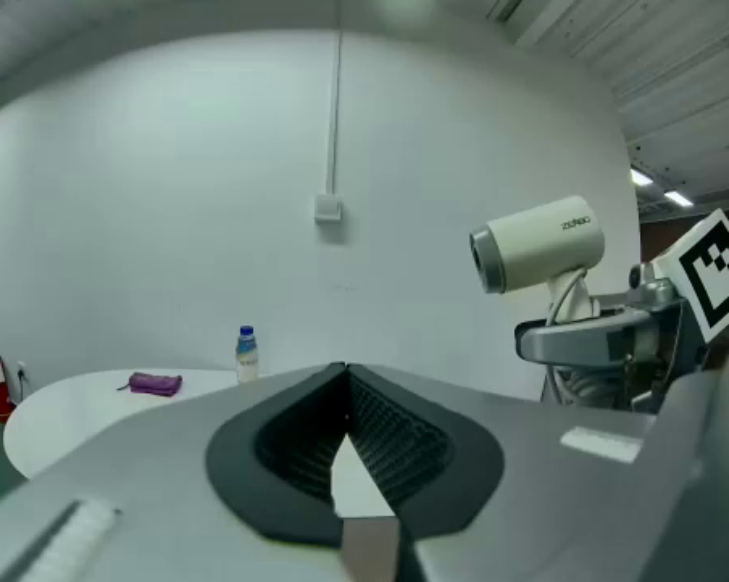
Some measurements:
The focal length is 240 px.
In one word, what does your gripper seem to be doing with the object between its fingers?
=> Holding
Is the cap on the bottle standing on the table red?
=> No, the cap is blue.
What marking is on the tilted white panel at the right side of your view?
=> It has a black-and-white square marker pattern, like a fiducial tag.
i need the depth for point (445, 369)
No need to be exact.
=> 36 in
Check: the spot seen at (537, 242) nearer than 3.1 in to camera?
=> no
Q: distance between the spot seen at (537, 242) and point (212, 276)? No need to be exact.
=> 35 in
